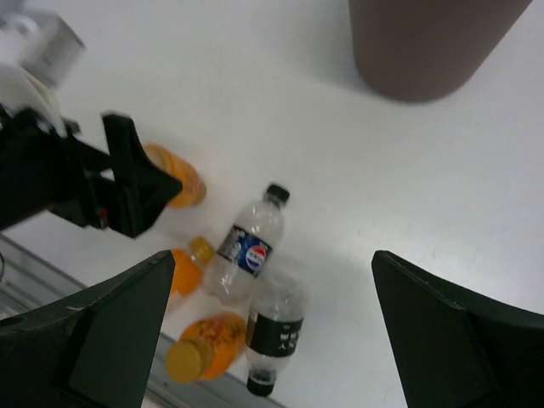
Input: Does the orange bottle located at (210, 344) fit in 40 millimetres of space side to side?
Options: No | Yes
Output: No
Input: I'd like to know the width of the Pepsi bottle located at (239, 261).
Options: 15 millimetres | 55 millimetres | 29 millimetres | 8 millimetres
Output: 55 millimetres
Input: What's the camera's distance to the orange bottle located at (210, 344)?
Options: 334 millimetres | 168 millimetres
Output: 334 millimetres
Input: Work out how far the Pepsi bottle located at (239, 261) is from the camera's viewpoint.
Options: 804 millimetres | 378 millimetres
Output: 378 millimetres
